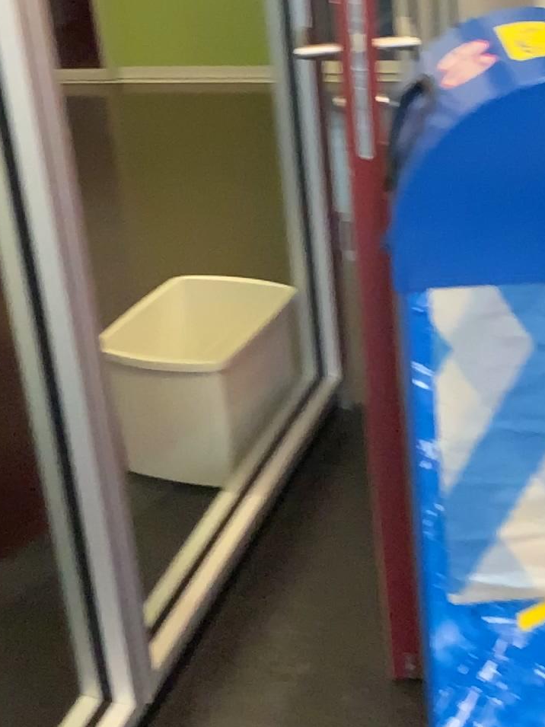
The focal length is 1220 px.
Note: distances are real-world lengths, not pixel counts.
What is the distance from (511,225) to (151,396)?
1.34m

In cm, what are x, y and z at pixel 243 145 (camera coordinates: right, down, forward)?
(-6, -46, 254)

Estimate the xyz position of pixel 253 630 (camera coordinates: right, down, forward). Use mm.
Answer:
(-32, 464, 2193)

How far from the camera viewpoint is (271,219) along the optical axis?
2.66m

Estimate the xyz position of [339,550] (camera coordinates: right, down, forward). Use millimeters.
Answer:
(129, 355, 2380)

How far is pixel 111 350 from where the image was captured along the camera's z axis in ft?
8.16

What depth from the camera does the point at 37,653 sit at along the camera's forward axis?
223 cm

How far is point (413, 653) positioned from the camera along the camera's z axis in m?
1.79

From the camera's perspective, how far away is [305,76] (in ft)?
8.16

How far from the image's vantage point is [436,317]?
1369 mm

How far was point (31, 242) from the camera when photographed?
1.59 m

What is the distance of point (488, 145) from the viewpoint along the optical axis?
1.27 metres

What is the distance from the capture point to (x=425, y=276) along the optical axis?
1346 millimetres
